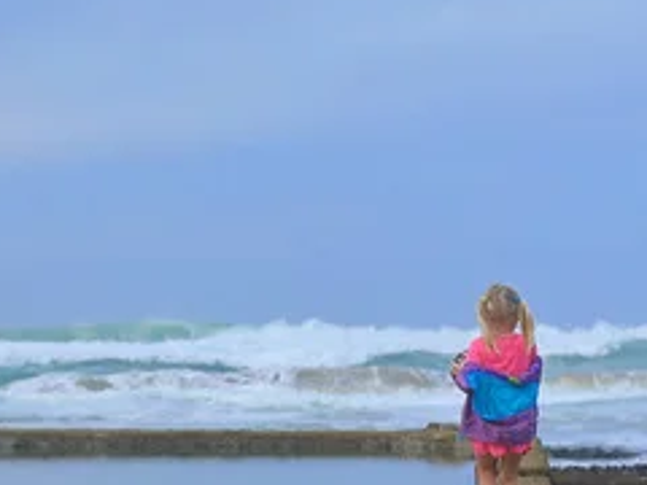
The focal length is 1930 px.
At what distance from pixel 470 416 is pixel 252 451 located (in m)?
7.30

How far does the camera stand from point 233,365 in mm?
30934

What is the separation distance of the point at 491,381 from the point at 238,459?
22.9 feet

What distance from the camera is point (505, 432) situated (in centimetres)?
709

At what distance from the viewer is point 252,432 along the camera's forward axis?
14.4 m

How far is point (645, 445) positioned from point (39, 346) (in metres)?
21.2

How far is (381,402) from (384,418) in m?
3.20

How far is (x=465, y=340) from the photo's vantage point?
36027mm

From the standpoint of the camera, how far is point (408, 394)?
84.3 ft

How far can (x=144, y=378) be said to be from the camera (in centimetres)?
2794

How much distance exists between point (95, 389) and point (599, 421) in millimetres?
8201

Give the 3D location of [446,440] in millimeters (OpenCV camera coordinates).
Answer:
(917, 1484, 14507)

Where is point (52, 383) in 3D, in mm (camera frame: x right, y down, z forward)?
(-3789, 1982, 26841)

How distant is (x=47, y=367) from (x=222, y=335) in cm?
824

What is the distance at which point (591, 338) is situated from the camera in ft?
119

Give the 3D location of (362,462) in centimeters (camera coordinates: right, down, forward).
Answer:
(28, 158, 1391)

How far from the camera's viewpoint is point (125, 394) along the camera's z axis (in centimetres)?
2533

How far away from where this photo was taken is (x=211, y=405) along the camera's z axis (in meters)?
23.2
